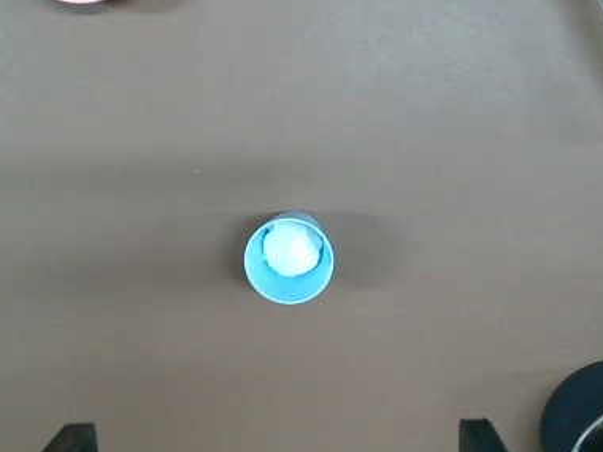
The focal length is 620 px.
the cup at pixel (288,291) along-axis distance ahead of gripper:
15.6 in
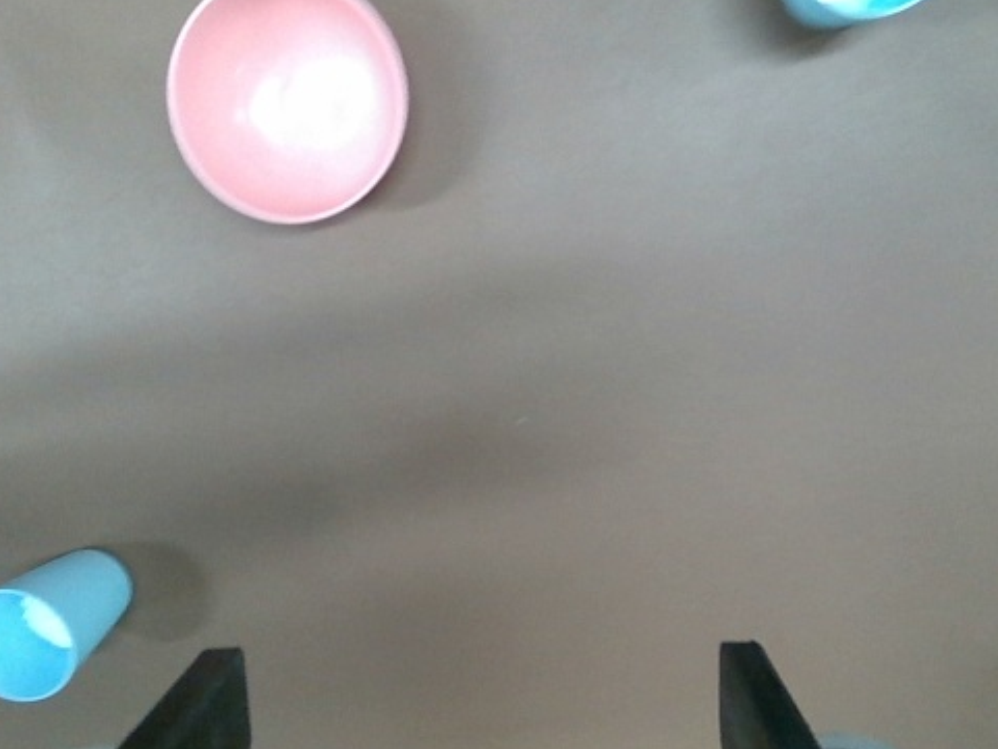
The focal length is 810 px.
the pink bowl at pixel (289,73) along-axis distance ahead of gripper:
13.1 in
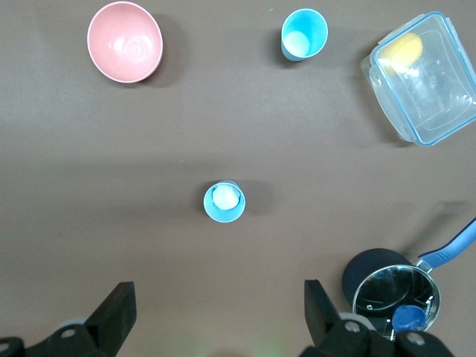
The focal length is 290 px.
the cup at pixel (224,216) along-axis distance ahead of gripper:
15.9 in
